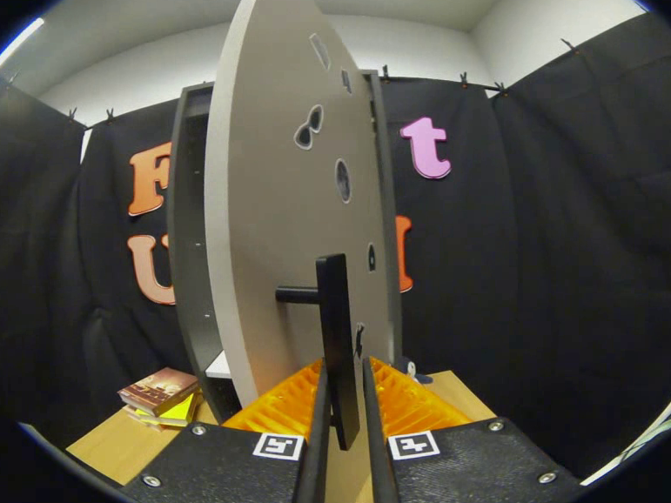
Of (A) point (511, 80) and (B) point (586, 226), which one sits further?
(A) point (511, 80)

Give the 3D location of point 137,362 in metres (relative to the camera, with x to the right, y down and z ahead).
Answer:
(-0.803, 0.517, 0.856)

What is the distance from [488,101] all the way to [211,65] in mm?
1227

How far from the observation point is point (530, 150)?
0.79 m

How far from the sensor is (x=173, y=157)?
0.42 meters

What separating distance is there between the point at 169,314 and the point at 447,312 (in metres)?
0.98

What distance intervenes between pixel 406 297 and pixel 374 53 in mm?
1205

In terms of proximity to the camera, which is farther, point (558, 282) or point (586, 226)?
point (558, 282)

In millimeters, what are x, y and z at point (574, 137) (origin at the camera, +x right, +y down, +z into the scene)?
(758, -413, 591)

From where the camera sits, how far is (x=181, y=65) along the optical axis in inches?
36.41

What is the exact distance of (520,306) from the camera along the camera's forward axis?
0.92 metres

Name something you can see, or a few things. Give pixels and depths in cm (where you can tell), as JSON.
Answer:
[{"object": "shoe cabinet", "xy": [187, 248], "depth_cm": 47.9}, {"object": "wooden table", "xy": [111, 445]}, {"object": "black bar handle", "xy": [336, 327]}, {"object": "white shelf", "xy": [218, 366], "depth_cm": 47.4}]

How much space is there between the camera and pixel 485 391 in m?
0.91

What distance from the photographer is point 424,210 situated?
90.2 centimetres

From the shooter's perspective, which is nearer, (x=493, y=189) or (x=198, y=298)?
(x=198, y=298)

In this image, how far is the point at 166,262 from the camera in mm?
867

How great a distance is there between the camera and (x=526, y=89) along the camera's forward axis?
71.6cm

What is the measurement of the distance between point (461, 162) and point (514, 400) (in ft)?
3.78
